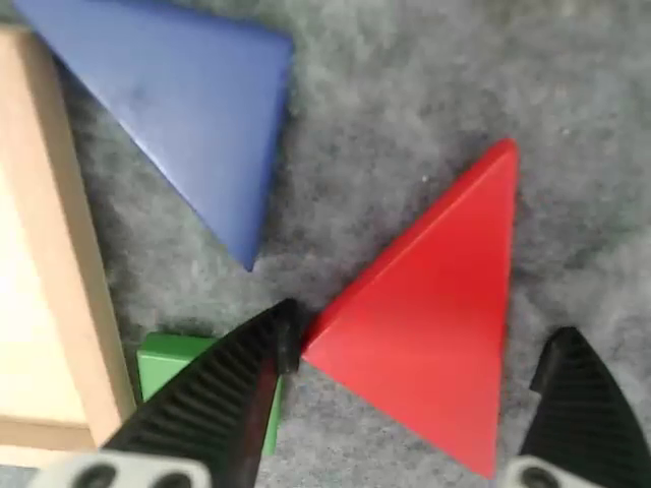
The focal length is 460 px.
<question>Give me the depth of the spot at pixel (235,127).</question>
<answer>8.2 cm</answer>
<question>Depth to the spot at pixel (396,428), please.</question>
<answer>13.5 cm</answer>
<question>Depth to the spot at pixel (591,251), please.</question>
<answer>10.1 cm</answer>
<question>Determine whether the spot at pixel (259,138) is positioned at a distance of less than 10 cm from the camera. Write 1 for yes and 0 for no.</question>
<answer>1</answer>
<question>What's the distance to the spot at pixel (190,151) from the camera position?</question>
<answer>8.4 cm</answer>
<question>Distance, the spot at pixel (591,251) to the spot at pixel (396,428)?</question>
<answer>7.2 cm</answer>
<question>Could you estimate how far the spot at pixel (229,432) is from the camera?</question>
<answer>8.3 cm</answer>
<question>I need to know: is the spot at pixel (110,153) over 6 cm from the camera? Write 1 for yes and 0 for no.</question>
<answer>1</answer>
